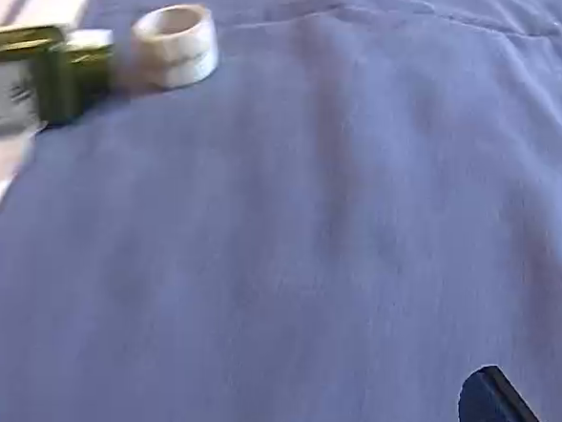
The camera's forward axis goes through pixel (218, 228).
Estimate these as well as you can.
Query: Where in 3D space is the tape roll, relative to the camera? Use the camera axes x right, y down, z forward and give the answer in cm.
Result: -1.8, -7.4, 23.5
